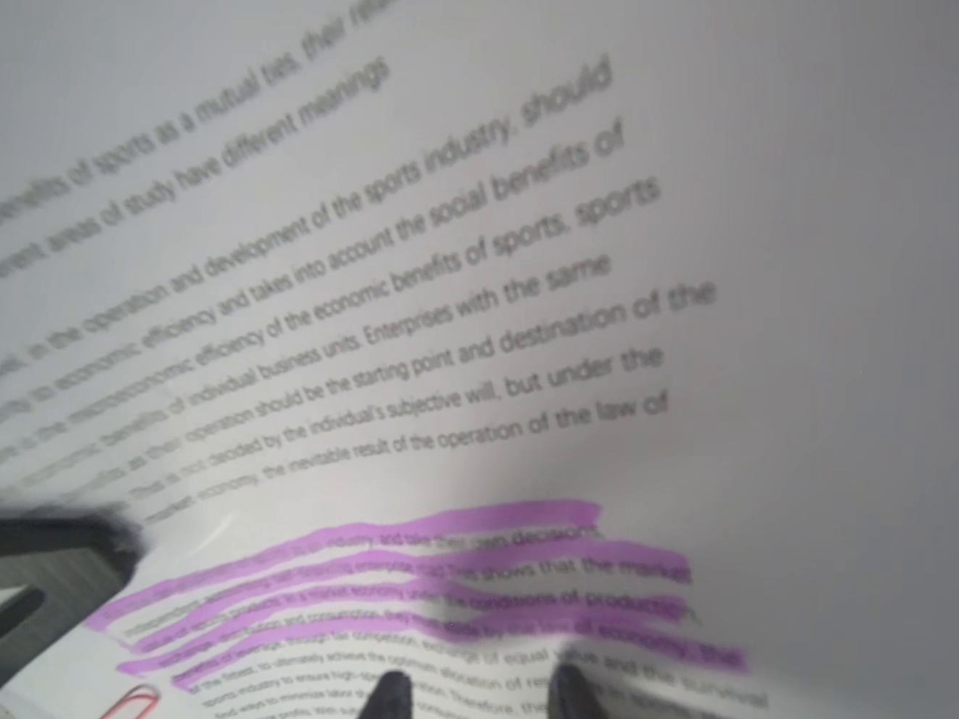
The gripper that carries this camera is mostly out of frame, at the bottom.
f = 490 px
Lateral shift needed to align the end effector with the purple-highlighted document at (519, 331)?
right by 7 mm
